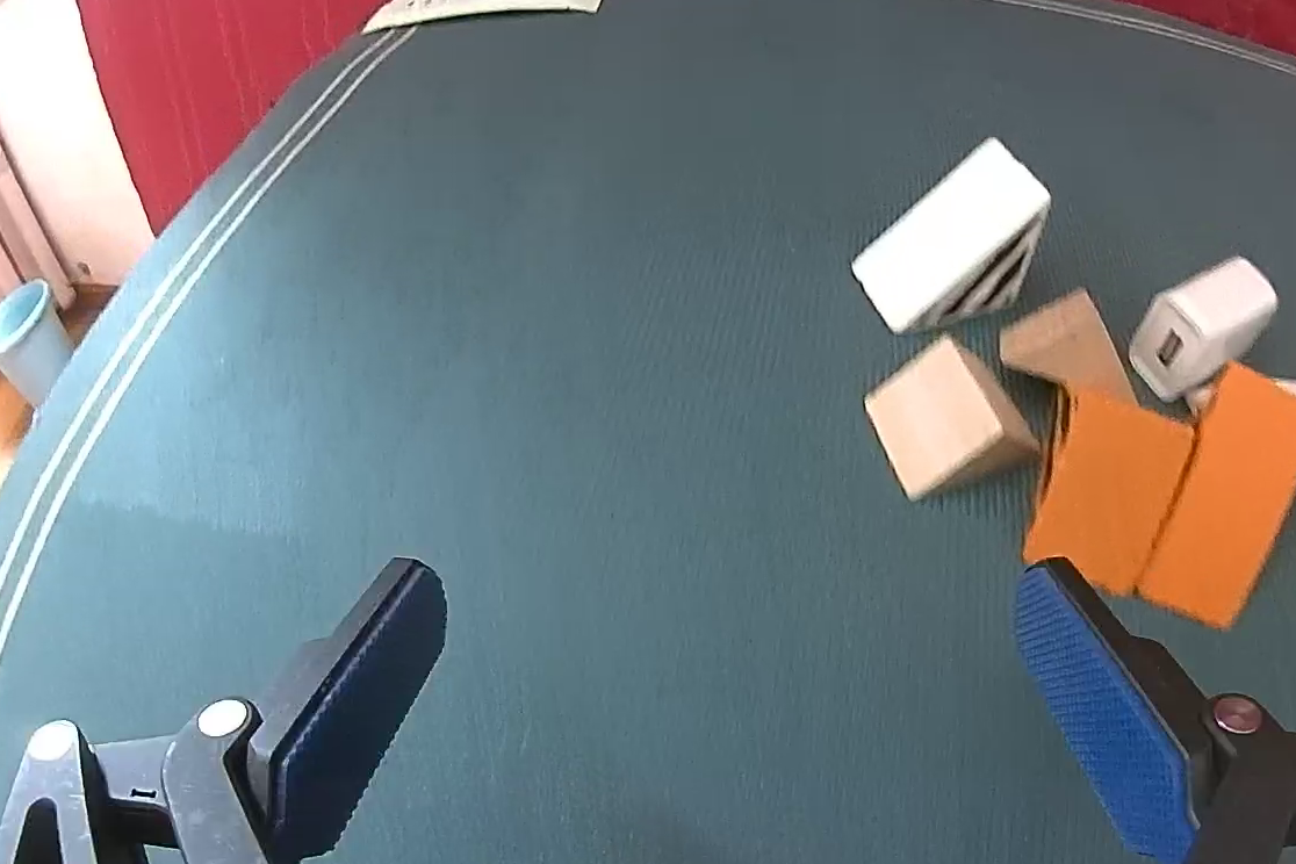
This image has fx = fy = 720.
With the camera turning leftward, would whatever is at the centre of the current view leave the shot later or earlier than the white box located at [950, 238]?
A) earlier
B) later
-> B
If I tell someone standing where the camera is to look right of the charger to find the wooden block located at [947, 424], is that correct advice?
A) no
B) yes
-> A
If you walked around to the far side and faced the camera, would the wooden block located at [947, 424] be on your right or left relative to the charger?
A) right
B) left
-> A
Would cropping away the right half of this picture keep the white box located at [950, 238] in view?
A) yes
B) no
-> B
